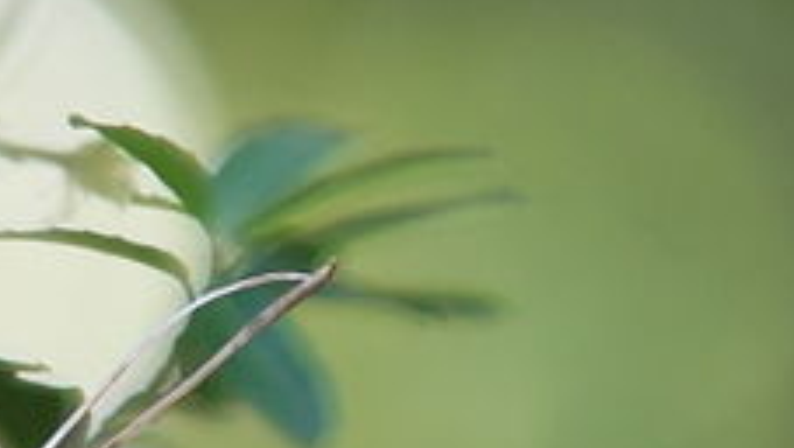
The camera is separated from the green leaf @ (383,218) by 252 mm.
